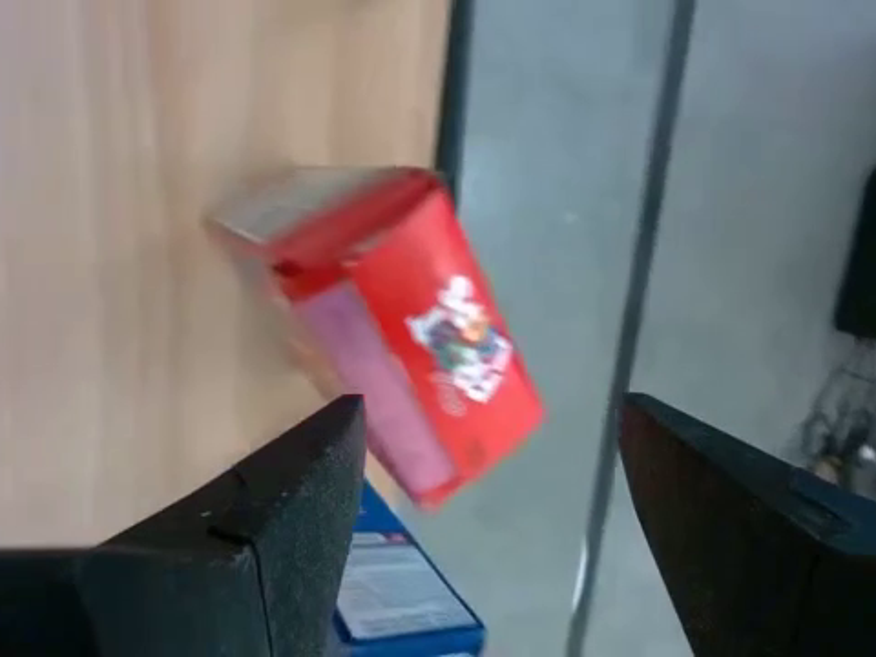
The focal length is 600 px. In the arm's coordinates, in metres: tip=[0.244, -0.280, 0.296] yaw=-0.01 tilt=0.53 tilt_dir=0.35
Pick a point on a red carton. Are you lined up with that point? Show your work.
Red carton: pixel (351, 230)
Going straight down, the gripper lands at: (431, 384)
Gap right in the picture ≈ -0.014 m
Gap up in the picture ≈ 0.034 m
Picture right, in the arm's axes = (cos(yaw), sin(yaw)) = (cos(-0.01), sin(-0.01)) = (1.000, -0.010)
Picture up, in the arm's axes = (-sin(yaw), cos(yaw)) = (0.010, 1.000)
Move = gap right × picture right + gap up × picture up = -0.014 × (1.000, -0.010) + 0.034 × (0.010, 1.000) = (-0.014, 0.034) m
Goal = tip + move = (0.244, -0.280) + (-0.014, 0.034) = (0.230, -0.246) m
Distance to move = √((-0.014)² + 0.034²) = 0.037 m
Lined up (within 0.02 m)? 0.037 ≥ 0.02, so no
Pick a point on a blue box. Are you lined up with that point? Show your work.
Blue box: pixel (404, 617)
Going straight down, the gripper lands at: (431, 384)
Gap right in the picture ≈ -0.002 m
Gap up in the picture ≈ -0.067 m
Picture right, in the arm's axes = (cos(yaw), sin(yaw)) = (cos(-0.01), sin(-0.01)) = (1.000, -0.010)
Picture up, in the arm's axes = (-sin(yaw), cos(yaw)) = (0.010, 1.000)
Move = gap right × picture right + gap up × picture up = -0.002 × (1.000, -0.010) + (-0.067) × (0.010, 1.000) = (-0.003, -0.067) m
Goal = tip + move = (0.244, -0.280) + (-0.003, -0.067) = (0.241, -0.347) m
Distance to move = √((-0.003)² + (-0.067)²) = 0.067 m
Lined up (within 0.02 m)? 0.067 ≥ 0.02, so no
